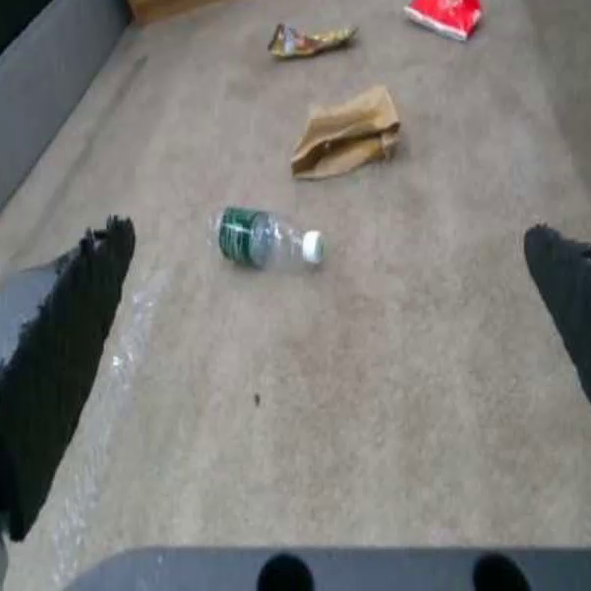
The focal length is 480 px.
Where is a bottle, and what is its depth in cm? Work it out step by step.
Position in the image: (265, 239)
Edges: (216, 231), (322, 253)
Apparent span = √((322 - 216)² + (253 - 231)²) = 108 px
Actual span ≈ 15.7 cm
Distance = focal length · actual span / apparent span = 480 · 15.7 / 108 = 69.8 cm
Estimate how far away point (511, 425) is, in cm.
45.1
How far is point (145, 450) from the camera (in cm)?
56.4
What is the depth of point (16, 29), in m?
1.197
